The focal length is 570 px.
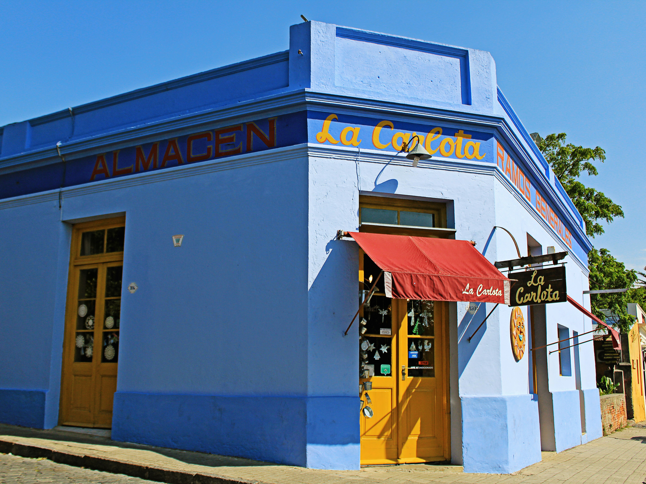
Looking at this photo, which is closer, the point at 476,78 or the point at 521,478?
the point at 521,478

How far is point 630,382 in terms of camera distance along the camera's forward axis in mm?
24160

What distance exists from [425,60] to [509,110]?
2.26 m

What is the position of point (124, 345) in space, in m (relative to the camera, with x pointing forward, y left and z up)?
(8.10, 2.83, -1.48)

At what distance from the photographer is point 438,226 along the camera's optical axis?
317 inches

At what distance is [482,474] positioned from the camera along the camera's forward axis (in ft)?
23.3

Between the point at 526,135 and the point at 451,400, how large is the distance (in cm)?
564

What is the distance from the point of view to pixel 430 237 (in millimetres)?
7872

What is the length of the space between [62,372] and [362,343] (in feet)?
15.8

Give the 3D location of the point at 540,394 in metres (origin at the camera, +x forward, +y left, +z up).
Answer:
(10.45, -3.96, -2.77)

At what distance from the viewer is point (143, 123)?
8707 millimetres

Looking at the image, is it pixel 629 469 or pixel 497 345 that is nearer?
pixel 497 345

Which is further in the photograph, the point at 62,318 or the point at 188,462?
the point at 62,318

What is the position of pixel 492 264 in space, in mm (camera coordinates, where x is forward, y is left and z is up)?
(7619, -2255, -304)

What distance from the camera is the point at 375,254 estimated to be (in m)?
6.80

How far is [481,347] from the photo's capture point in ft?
24.7

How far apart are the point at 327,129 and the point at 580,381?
940cm

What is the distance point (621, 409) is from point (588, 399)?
642 centimetres

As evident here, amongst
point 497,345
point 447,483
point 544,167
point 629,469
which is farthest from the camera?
point 544,167

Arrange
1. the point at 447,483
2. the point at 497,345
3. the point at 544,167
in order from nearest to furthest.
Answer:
the point at 447,483 → the point at 497,345 → the point at 544,167

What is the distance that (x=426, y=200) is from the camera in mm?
7942

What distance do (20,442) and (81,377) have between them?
1498 mm

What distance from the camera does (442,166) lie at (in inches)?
313
